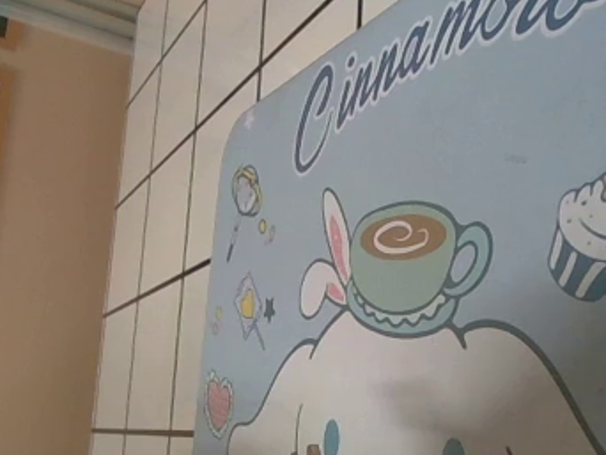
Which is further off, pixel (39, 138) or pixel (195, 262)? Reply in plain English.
Looks like pixel (39, 138).
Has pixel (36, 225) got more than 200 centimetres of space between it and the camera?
No.
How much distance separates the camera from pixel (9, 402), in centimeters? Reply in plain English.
Somewhere near 64.0 centimetres.
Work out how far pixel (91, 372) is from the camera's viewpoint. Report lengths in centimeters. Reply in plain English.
About 67.1 centimetres from the camera.
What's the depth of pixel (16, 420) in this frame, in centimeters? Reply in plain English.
Around 63.8 centimetres.
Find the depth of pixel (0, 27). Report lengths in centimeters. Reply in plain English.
Maybe 73.3 centimetres.
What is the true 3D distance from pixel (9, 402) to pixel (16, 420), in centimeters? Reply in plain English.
Estimated: 1.7 centimetres.
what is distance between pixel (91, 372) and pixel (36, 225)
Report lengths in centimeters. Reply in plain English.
My estimate is 15.2 centimetres.
